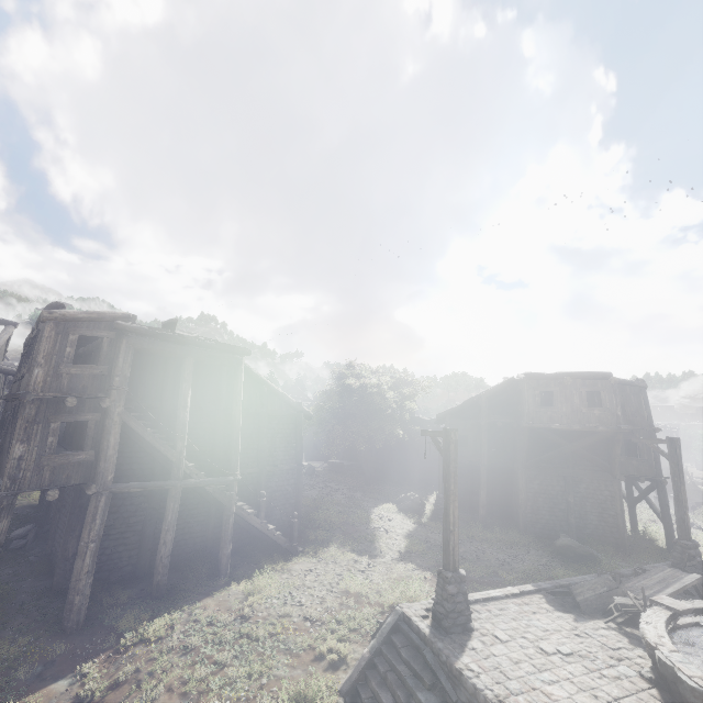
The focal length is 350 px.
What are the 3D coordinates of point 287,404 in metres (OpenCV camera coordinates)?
(-3.63, 3.01, 19.84)

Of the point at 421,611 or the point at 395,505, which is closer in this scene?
the point at 421,611

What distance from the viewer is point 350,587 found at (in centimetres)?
1334

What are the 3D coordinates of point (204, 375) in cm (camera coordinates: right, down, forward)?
(-694, 112, 1662)

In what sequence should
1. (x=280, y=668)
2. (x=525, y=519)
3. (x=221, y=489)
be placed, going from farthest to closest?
(x=525, y=519)
(x=221, y=489)
(x=280, y=668)

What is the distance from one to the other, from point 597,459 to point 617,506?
9.04ft

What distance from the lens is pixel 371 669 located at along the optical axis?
28.2ft

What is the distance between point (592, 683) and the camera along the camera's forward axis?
7000 millimetres

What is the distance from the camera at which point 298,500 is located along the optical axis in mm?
19391

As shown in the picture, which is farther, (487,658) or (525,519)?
(525,519)

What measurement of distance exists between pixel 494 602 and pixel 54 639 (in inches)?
497

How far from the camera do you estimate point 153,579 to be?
12359mm

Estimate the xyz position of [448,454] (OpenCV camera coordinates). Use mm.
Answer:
(2610, 2758, 9438)

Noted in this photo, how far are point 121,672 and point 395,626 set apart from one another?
6.87 m

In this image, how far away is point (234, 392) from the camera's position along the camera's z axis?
15367mm

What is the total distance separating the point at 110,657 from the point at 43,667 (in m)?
1.50

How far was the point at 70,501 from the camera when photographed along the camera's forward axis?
1331cm

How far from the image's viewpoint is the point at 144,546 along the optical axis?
13.9 m

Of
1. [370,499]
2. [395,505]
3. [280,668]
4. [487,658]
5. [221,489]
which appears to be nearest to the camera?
[487,658]

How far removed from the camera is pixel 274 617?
11.4 metres

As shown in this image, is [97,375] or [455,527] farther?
[97,375]

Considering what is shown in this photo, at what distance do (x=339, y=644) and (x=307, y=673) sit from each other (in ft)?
4.07

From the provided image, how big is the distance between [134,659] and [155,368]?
32.2 ft
